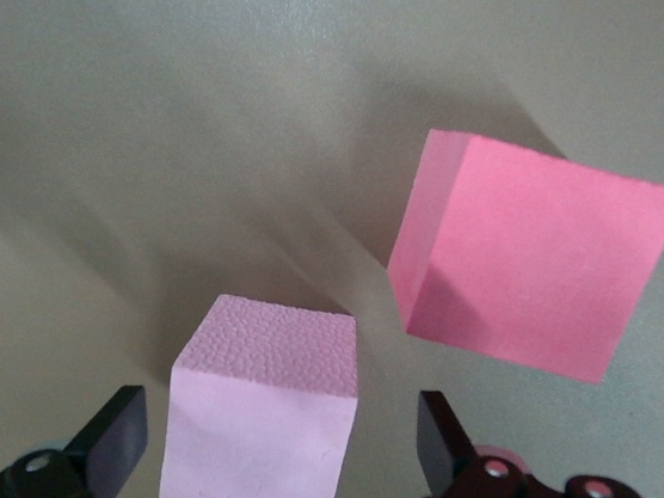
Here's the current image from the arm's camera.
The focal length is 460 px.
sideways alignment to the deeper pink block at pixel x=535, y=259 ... 72 millimeters to the right
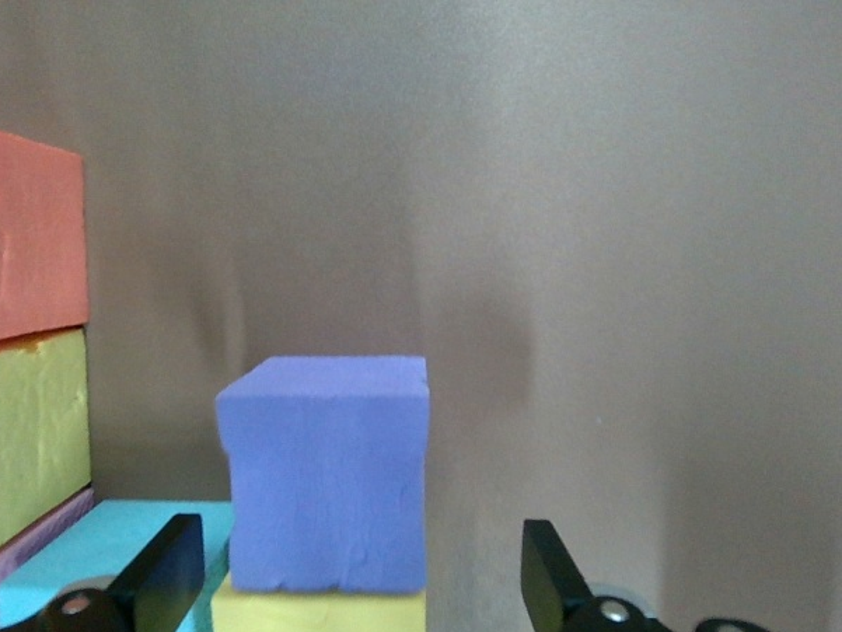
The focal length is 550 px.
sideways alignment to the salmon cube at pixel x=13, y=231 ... 107 millimeters to the left
